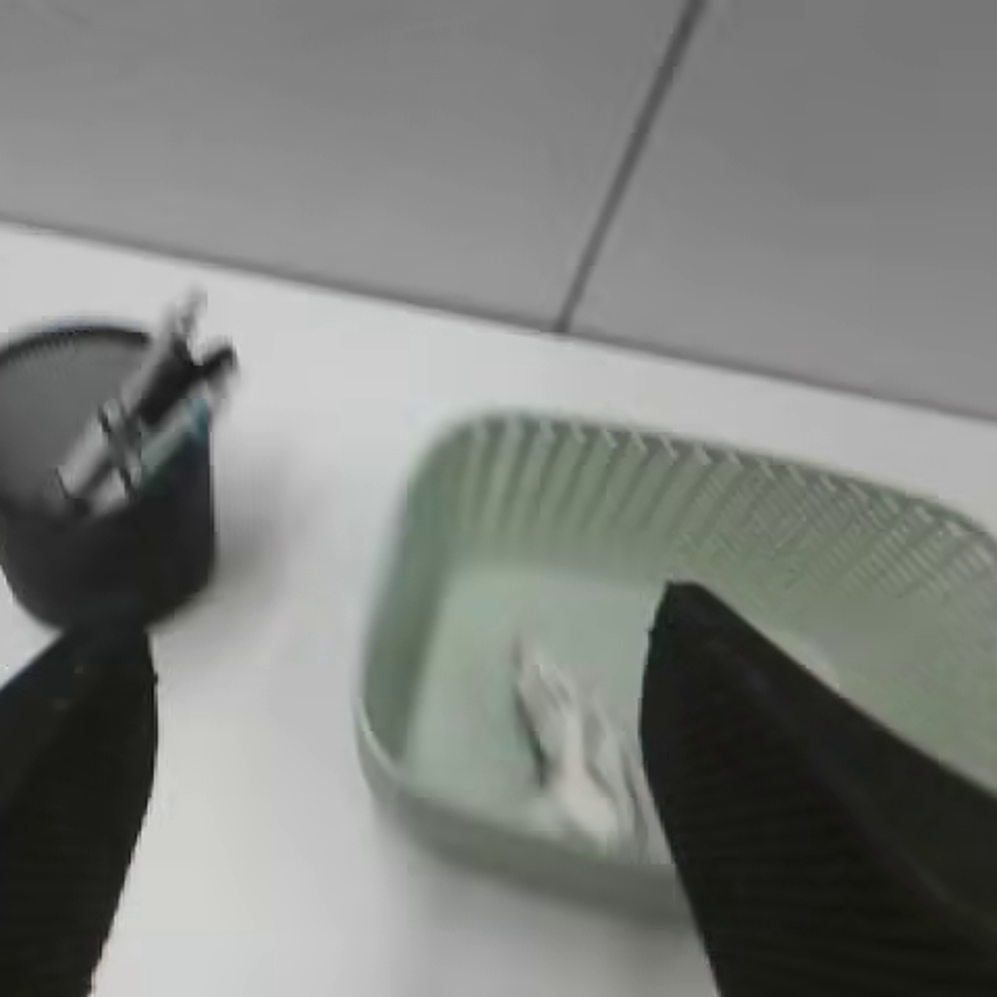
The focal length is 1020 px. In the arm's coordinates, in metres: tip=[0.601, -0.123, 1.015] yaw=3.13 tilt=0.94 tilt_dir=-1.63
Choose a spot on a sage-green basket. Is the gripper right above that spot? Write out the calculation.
Sage-green basket: at (547, 530)
Going straight down, the gripper lands at: (337, 909)
Offset right in the image ≈ 0.077 m
Offset up in the image ≈ 0.128 m
Image right, in the arm's axes = (cos(yaw), sin(yaw)) = (cos(3.13), sin(3.13)) = (-1.000, 0.012)
Image up, in the arm's axes = (-sin(yaw), cos(yaw)) = (-0.012, -1.000)
Move = offset right * image right + offset up * image up = 0.077 * (-1.000, 0.012) + 0.128 * (-0.012, -1.000) = (-0.079, -0.127) m
New position = tip + move = (0.601, -0.123) + (-0.079, -0.127) = (0.522, -0.250) m
Length of the move = sqrt((-0.079)^2 + (-0.127)^2) = 0.150 m
Lined up (within 0.02 m)? 0.150 >= 0.02, so no
